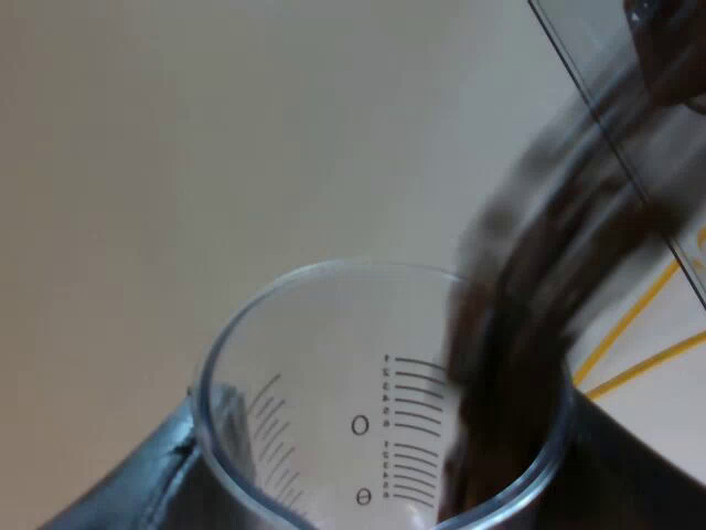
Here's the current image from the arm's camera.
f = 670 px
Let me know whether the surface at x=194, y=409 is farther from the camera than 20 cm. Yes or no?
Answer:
no
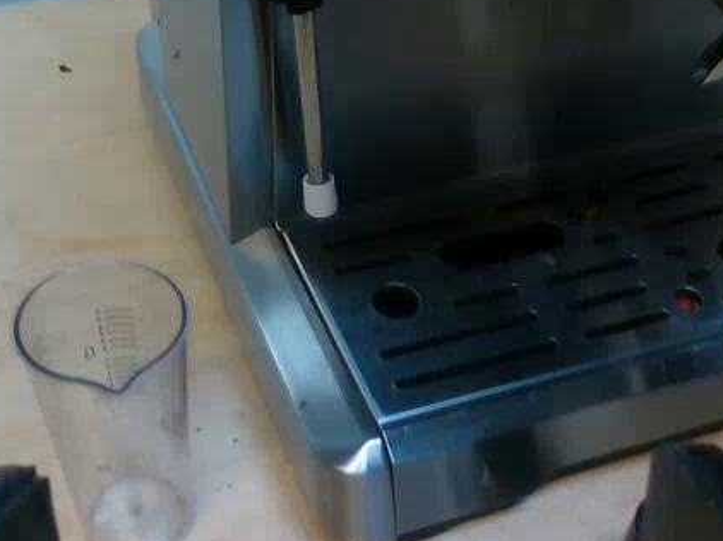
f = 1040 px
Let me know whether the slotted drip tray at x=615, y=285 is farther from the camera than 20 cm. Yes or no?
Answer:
yes
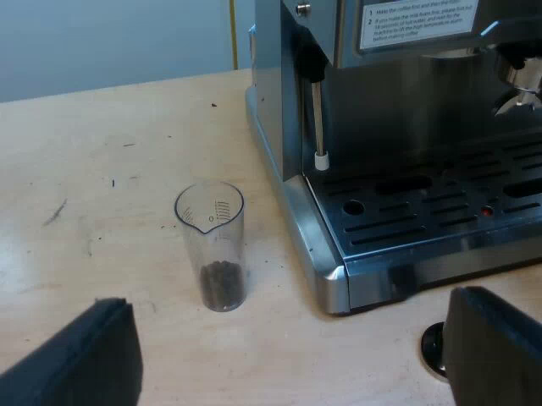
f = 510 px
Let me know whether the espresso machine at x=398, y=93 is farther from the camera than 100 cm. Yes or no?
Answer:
no
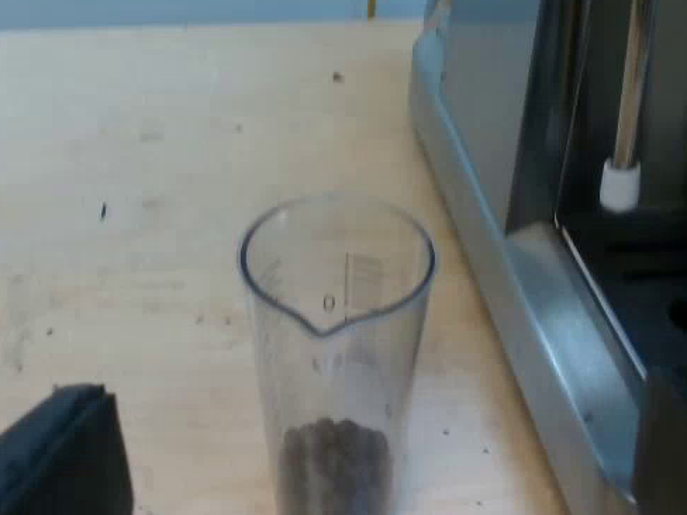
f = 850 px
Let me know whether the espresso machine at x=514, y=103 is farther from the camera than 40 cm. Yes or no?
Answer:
no
